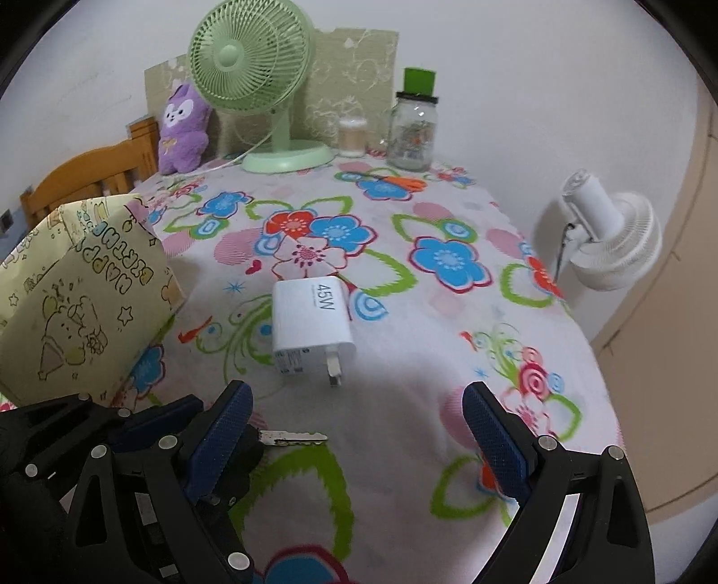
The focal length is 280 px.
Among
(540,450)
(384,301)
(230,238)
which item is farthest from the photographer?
(230,238)

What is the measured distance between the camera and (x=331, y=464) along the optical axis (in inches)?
4.82

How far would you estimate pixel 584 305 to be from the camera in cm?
81.5

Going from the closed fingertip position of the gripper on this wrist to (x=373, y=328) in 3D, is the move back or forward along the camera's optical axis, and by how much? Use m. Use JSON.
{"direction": "forward", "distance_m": 0.056}

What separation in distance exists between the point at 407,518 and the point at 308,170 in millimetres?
452

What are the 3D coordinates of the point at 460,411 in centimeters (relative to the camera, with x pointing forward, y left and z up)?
(14.5, -6.0, -6.0)

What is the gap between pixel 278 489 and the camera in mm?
111

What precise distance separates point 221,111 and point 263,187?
0.546 ft

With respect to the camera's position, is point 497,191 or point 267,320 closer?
point 267,320

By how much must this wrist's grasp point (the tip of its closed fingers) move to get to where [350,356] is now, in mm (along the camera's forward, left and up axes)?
(29, 5, 9)

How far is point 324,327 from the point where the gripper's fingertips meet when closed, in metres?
0.039

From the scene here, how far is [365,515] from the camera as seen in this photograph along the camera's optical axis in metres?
0.105

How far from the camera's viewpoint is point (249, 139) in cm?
50.3

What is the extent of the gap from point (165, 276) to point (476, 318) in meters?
0.234

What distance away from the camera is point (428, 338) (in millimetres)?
181

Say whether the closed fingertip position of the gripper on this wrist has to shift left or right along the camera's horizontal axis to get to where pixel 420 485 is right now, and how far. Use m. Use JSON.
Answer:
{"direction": "right", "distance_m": 0.031}

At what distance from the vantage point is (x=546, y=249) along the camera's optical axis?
0.666 m

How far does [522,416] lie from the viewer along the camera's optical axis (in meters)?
0.140

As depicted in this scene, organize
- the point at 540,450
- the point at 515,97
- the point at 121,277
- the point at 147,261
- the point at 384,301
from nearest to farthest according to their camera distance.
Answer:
the point at 540,450, the point at 121,277, the point at 147,261, the point at 384,301, the point at 515,97

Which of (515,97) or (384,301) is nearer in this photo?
(384,301)

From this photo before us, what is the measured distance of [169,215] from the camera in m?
0.302

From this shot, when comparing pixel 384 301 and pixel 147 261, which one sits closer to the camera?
pixel 147 261

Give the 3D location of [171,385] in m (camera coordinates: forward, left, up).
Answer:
(0.143, 0.118, -0.050)

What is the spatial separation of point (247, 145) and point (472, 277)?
1.845ft

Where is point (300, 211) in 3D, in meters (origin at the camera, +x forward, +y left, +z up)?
(0.299, 0.064, 0.110)

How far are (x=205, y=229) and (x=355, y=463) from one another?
0.281m

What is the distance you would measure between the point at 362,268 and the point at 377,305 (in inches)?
1.73
